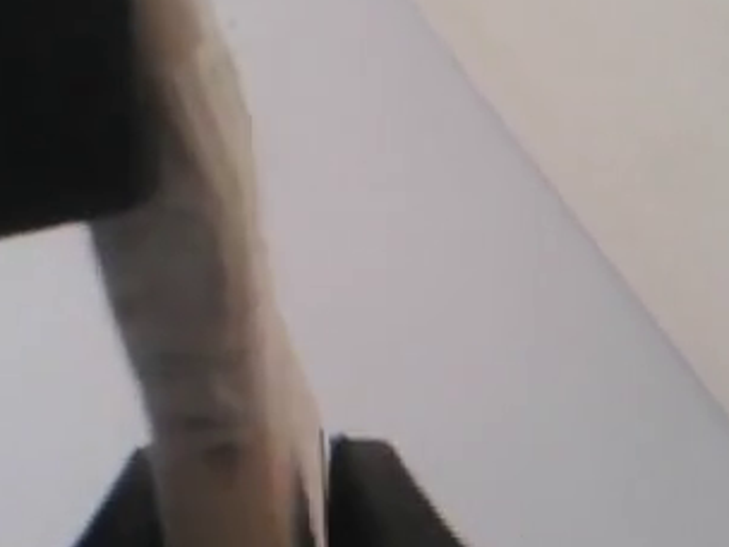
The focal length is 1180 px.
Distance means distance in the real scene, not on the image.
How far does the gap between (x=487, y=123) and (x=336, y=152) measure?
0.067m

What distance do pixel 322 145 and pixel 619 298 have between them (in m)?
0.130

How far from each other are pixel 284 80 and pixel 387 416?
0.537ft

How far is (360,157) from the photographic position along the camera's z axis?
478 mm

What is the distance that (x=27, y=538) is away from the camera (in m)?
0.372

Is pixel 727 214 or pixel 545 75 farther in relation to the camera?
pixel 545 75

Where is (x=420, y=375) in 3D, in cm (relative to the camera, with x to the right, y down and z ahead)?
(2.0, 3.6, 42.6)

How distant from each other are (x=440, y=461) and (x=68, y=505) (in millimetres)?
125

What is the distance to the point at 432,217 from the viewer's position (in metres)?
0.466

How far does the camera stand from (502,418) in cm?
42.2

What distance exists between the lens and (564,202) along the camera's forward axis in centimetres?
47.1

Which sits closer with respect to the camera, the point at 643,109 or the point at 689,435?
the point at 643,109

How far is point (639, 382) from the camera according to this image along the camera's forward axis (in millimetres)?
437

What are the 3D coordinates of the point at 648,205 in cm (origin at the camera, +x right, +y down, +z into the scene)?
(9.5, -2.3, 41.1)

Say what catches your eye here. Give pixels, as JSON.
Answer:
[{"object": "handle", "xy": [207, 317]}]

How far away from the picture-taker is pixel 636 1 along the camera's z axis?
1.180ft

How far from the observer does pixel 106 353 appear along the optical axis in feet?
1.346

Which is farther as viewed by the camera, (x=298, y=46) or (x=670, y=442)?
(x=298, y=46)
